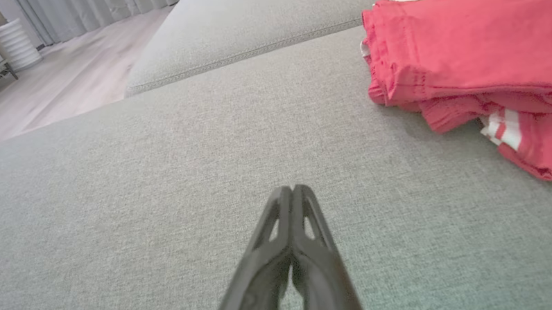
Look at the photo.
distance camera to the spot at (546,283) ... 13.4 cm
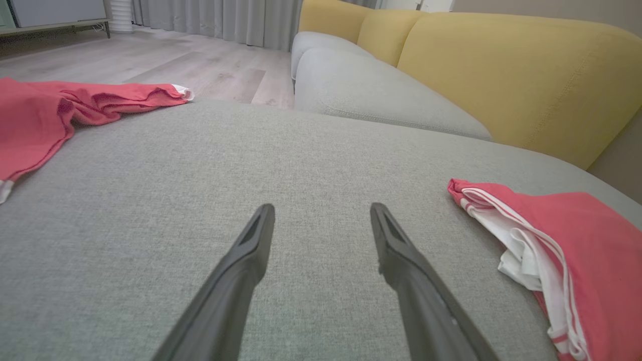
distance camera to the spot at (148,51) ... 200.6 cm
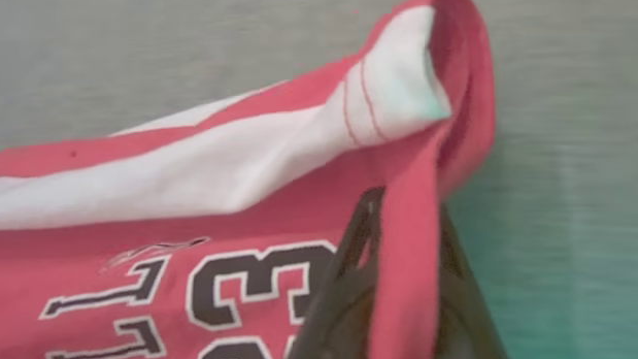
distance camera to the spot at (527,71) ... 12.5 cm
